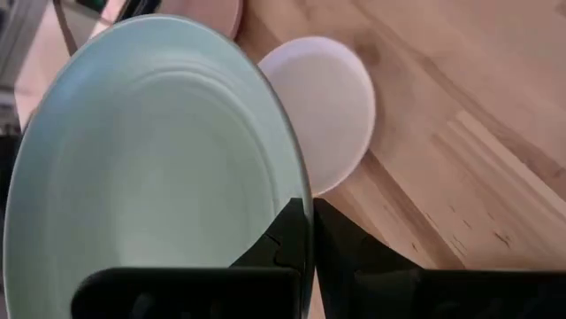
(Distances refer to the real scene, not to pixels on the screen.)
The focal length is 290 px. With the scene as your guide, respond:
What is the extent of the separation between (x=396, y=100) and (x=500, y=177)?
0.114 meters

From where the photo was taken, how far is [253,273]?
35mm

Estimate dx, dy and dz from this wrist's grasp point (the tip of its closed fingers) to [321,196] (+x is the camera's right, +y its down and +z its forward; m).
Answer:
(0.032, 0.020, 0.220)

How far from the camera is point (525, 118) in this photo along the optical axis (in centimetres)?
23.2

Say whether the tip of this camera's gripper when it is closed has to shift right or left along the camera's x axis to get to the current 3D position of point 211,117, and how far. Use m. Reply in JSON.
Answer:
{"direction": "left", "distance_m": 0.047}

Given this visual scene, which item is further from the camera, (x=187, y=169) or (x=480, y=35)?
(x=480, y=35)

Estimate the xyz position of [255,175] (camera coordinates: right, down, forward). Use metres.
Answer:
(-0.014, 0.006, 0.131)

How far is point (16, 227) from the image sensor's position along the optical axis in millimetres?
169

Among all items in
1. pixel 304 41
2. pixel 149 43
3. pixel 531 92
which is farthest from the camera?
pixel 304 41

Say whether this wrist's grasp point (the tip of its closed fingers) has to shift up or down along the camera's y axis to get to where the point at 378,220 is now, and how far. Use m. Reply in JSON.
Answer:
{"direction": "down", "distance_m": 0.040}

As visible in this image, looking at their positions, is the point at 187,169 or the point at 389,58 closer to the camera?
the point at 187,169

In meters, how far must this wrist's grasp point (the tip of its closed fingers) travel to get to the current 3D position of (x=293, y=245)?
0.043

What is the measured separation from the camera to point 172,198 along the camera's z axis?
156 millimetres

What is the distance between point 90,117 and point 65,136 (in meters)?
0.021

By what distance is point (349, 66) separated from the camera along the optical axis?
312 mm

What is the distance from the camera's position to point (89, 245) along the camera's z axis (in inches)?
6.77

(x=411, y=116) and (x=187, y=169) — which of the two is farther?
(x=411, y=116)

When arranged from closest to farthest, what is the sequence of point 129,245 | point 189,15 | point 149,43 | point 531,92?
point 149,43
point 129,245
point 531,92
point 189,15

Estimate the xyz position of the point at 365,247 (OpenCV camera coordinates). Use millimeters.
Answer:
(19, 20, 68)

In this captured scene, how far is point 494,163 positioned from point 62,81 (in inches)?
12.56

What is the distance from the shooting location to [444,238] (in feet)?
0.847

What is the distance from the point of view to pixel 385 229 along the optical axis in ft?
0.945

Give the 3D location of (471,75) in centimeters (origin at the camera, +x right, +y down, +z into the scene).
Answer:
(16.9, -7.8, 25.6)

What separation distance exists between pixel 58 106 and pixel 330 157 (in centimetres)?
24.5

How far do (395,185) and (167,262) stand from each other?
0.721ft

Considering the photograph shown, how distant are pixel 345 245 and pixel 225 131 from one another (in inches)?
3.51

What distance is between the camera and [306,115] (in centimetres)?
34.8
